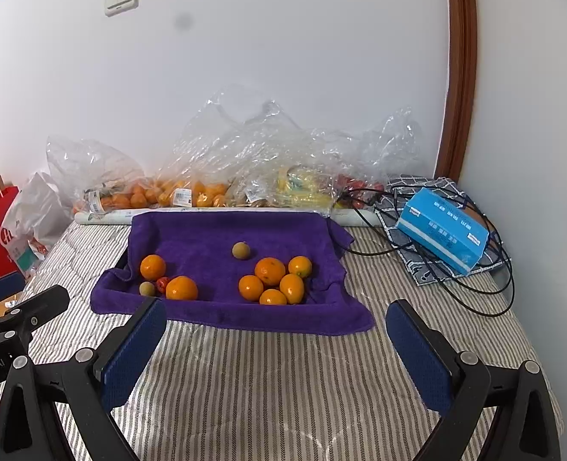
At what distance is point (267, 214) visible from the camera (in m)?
0.462

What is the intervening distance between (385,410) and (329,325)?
0.127 m

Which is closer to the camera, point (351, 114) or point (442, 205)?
point (442, 205)

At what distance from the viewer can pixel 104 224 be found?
0.497 meters

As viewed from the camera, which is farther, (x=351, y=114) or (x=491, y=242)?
(x=351, y=114)

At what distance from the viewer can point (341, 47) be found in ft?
1.492

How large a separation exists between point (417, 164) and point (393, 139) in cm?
17.2

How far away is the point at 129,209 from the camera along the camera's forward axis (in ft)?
1.704

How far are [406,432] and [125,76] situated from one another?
79.1 cm

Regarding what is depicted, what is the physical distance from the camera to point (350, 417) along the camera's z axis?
8.60 inches

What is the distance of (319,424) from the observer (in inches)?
8.46

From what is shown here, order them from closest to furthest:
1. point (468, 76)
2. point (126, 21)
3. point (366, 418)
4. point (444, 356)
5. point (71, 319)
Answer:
1. point (444, 356)
2. point (366, 418)
3. point (71, 319)
4. point (126, 21)
5. point (468, 76)

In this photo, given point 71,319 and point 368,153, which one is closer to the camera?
point 71,319

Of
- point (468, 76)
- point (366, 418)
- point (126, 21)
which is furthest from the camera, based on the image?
point (468, 76)

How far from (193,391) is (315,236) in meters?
0.300

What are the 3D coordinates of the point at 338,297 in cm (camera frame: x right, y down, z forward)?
(6.7, 8.1, 30.9)

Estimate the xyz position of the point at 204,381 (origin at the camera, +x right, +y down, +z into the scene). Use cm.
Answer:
(-8.8, 17.1, 25.5)

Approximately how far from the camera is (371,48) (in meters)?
0.453

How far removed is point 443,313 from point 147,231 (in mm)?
501

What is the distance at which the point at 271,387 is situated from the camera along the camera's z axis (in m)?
0.252

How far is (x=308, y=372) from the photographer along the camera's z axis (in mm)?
268

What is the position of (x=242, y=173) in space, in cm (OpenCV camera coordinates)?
(-8.3, -11.7, 52.6)

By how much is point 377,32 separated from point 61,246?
2.770ft
